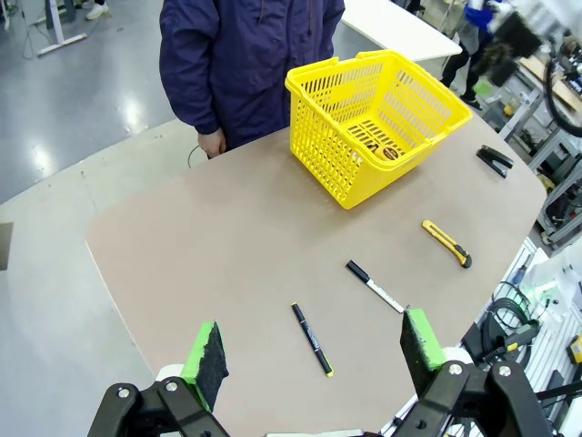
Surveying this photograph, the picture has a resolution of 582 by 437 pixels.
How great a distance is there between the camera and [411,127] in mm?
754

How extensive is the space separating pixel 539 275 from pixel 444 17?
119.48 inches

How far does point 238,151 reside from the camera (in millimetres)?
671

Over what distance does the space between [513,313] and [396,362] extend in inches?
21.16

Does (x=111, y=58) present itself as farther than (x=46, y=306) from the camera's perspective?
Yes

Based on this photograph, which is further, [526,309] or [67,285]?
[67,285]

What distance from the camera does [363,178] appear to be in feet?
1.772

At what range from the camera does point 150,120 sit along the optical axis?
182.8 cm

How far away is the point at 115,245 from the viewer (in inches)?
20.50

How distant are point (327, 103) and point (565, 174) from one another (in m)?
2.498

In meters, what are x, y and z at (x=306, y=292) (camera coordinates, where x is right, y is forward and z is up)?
(0.018, 0.559, -0.099)

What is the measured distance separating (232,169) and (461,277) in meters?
0.533

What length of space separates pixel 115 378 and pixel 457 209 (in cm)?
141.3

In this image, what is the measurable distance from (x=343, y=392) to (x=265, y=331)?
0.530 ft

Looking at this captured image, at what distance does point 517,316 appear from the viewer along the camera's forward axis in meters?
0.796

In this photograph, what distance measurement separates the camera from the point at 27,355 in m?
1.082

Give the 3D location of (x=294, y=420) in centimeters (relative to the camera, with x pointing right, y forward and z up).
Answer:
(-0.4, 45.2, -28.5)

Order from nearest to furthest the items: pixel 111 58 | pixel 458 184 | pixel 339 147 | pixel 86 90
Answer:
pixel 339 147 → pixel 458 184 → pixel 86 90 → pixel 111 58

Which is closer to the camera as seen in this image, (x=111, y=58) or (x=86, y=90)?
(x=86, y=90)

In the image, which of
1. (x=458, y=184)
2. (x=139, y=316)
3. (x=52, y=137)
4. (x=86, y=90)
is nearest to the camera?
(x=139, y=316)

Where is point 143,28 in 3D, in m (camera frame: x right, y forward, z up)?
(-1.378, 2.318, 1.850)

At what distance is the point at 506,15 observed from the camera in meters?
0.357

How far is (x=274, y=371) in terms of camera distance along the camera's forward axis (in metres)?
0.483
